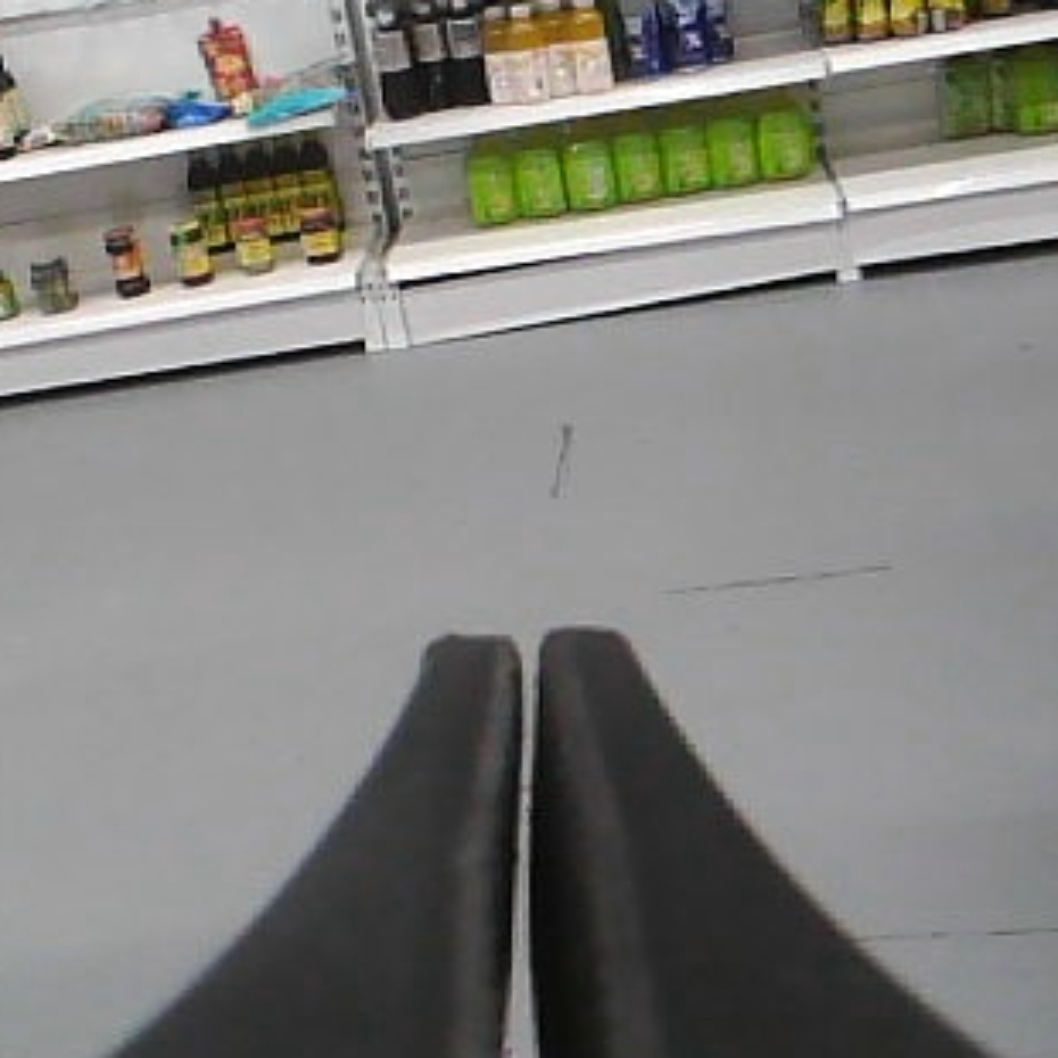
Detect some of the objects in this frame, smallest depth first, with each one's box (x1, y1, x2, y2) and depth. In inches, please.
1. white store shelf: [369, 34, 826, 150], 128.3 in
2. small jar: [31, 259, 78, 314], 134.0 in
3. small jar: [102, 225, 150, 297], 134.1 in
4. small jar: [171, 218, 215, 287], 134.7 in
5. small jar: [232, 215, 276, 276], 135.2 in
6. white store shelf: [386, 174, 840, 287], 135.7 in
7. small jar: [300, 205, 341, 266], 135.8 in

